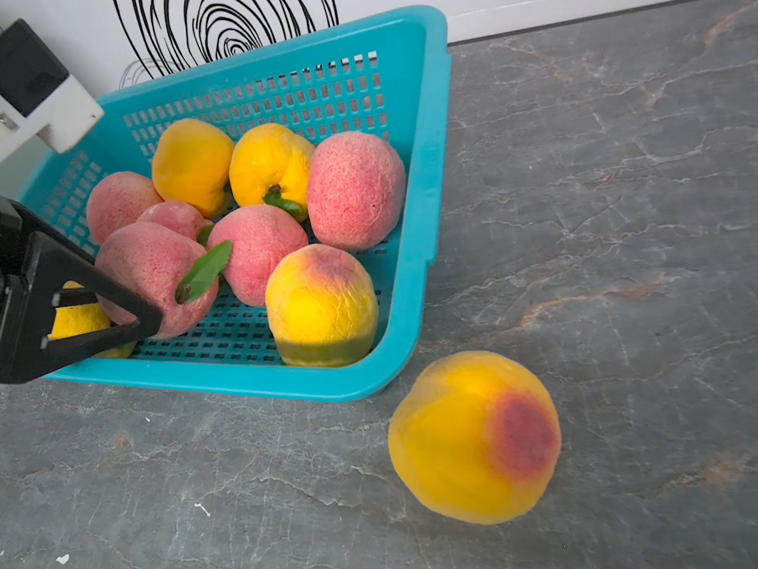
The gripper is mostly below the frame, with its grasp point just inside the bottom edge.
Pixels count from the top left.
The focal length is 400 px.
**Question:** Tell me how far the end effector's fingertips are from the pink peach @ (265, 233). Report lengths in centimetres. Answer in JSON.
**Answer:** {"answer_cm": 22.6}

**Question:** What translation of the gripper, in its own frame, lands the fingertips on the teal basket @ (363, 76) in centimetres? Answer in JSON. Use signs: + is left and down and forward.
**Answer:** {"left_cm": -2.3, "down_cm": -11.7, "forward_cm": 29.8}

